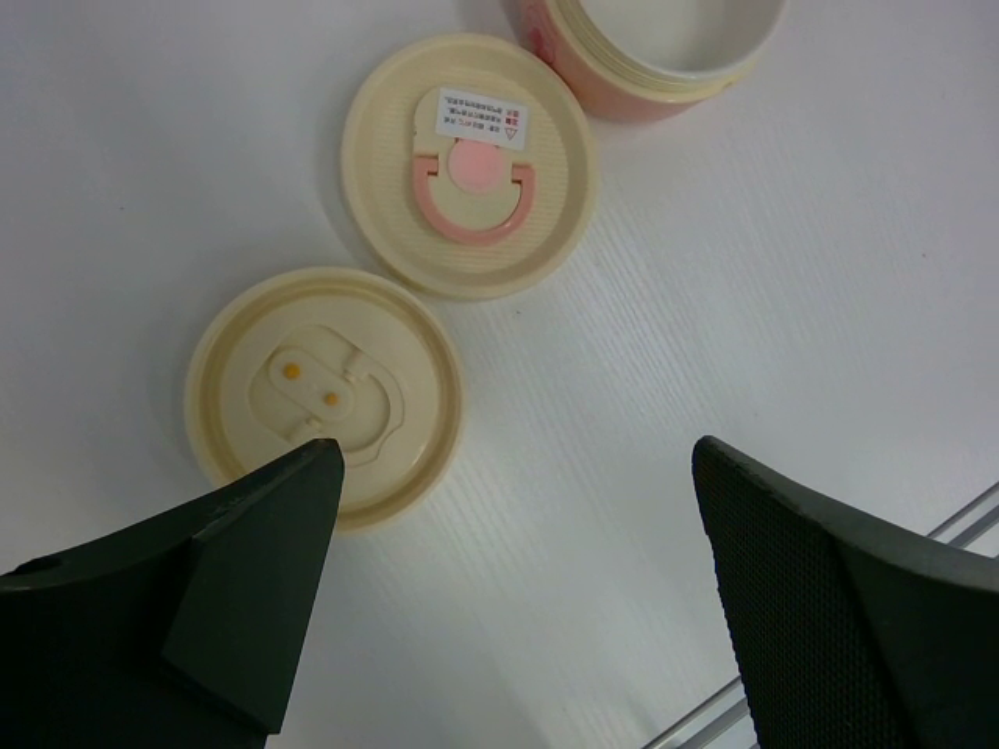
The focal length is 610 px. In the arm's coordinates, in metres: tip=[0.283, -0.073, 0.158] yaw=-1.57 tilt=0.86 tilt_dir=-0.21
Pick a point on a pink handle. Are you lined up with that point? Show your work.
Pink handle: pixel (476, 237)
Where the gripper would land if lowered vertically: (443, 408)
Error right in the picture ≈ 0.014 m
Error up in the picture ≈ 0.076 m
Picture right, in the arm's axes = (cos(yaw), sin(yaw)) = (cos(-1.57), sin(-1.57)) = (0.001, -1.000)
Picture up, in the arm's axes = (-sin(yaw), cos(yaw)) = (1.000, 0.001)
Move = error right × picture right + error up × picture up = 0.014 × (0.001, -1.000) + 0.076 × (1.000, 0.001) = (0.076, -0.014) m
Goal = tip + move = (0.283, -0.073) + (0.076, -0.014) = (0.359, -0.087) m
Distance to move = √(0.076² + (-0.014)²) = 0.077 m
Lined up (within 0.02 m)? 0.077 ≥ 0.02, so no
